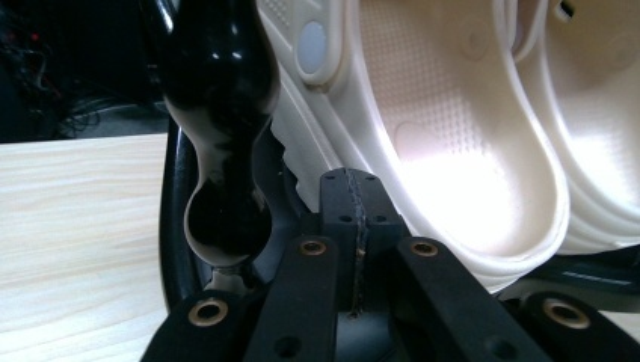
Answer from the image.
What is the distance between the camera and the spot at (36, 303)?
A) 21.9 cm
B) 10.5 cm
C) 31.7 cm
D) 15.2 cm
A
Is the spot at (178, 344) nearer than 2 cm to the camera or not?
A) Yes
B) No
B
The spot at (47, 228) is how far from the spot at (74, 287)?
A) 1.6 cm
B) 7.2 cm
C) 15.2 cm
D) 3.5 cm
B
Compute the depth of the spot at (83, 257) in camera coordinates.
A) 15.1 cm
B) 42.3 cm
C) 25.2 cm
C
